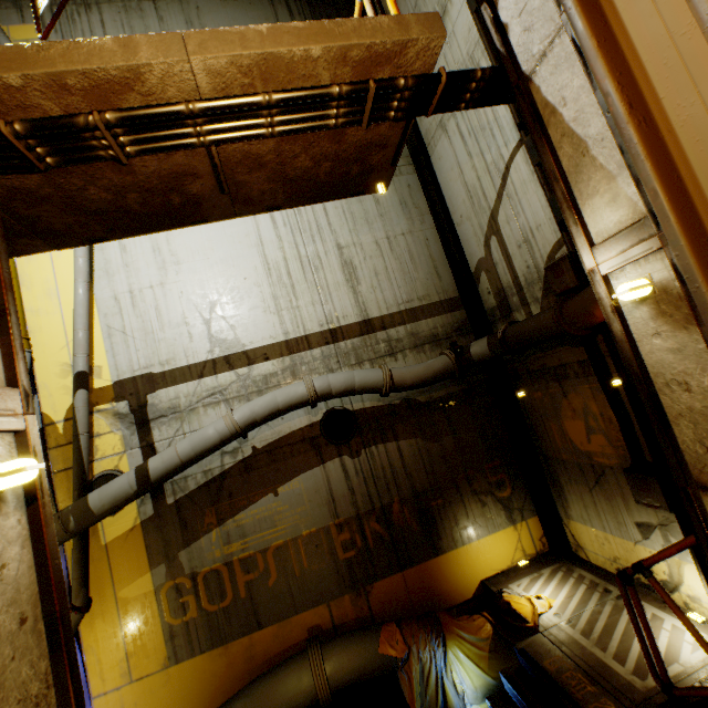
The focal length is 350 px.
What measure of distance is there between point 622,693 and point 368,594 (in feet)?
13.9

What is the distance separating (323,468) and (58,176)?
635cm

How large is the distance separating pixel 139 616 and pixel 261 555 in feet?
7.76

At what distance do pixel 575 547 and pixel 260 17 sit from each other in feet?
49.5

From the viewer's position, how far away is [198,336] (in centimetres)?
772

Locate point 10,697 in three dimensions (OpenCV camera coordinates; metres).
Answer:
(-1.31, 1.31, 1.35)

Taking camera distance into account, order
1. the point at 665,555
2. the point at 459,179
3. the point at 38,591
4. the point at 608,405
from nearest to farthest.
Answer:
the point at 38,591
the point at 665,555
the point at 608,405
the point at 459,179

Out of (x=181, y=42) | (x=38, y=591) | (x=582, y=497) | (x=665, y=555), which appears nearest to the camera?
(x=38, y=591)

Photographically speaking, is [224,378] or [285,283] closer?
[224,378]

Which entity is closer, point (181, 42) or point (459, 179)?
point (181, 42)

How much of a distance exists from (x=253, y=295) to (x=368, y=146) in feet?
16.4

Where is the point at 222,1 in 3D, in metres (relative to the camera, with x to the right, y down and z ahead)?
(-3.48, -9.36, 9.41)

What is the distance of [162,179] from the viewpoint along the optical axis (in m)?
3.42

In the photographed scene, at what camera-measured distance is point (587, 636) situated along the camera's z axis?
5406mm

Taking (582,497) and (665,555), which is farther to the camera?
(582,497)

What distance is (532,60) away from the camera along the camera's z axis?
2.53 m

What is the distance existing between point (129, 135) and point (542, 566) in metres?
9.67

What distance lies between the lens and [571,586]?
6.60 m

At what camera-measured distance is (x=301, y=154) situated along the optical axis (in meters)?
3.63

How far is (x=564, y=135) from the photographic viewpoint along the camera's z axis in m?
2.45

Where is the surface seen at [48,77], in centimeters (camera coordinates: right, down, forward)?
(-199, -180, 231)

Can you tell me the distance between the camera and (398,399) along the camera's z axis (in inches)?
320

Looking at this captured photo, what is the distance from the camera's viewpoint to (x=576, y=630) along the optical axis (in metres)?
5.59
